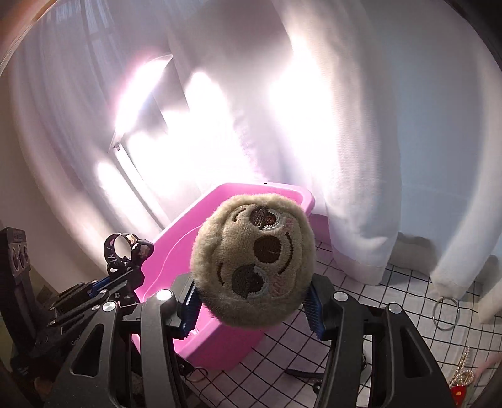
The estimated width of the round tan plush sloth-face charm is 6.1 cm.
